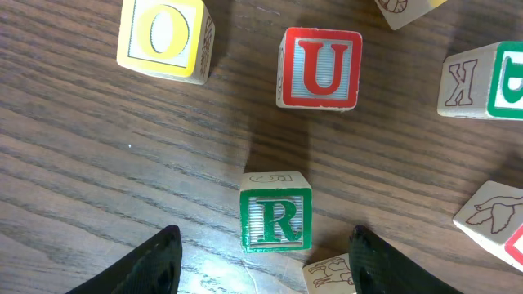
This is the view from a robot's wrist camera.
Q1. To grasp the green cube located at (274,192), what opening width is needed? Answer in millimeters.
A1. around 29 mm

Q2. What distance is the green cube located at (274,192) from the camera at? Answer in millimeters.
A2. around 108 mm

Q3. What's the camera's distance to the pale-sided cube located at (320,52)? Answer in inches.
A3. around 4.0 in

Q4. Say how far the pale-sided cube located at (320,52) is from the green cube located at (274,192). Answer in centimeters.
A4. around 5.8 cm

